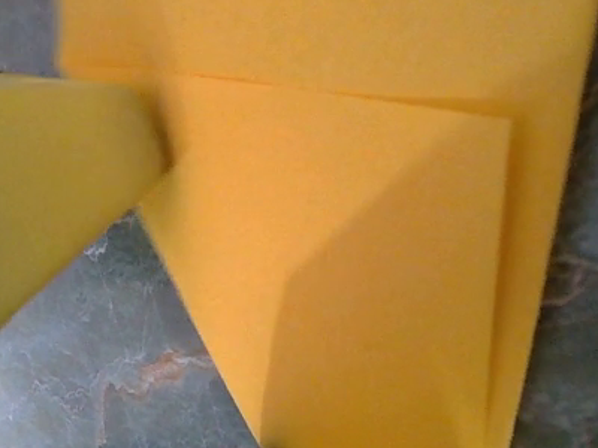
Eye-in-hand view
distant one of the spot at pixel [111, 277], the spot at pixel [341, 199] = The spot at pixel [111, 277]
the spot at pixel [65, 135] z distance from camera = 7.8 cm
line length the spot at pixel [440, 427] to the spot at pixel [341, 199] = 2.8 cm
measured depth of the spot at pixel [180, 106] = 8.5 cm
distance from camera to the spot at pixel [440, 427] = 6.4 cm
the spot at pixel [93, 336] depth value = 13.6 cm
distance the spot at pixel [180, 106] to the spot at pixel [396, 268] = 4.2 cm
the spot at pixel [93, 336] ↔ the spot at pixel [65, 135] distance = 7.2 cm
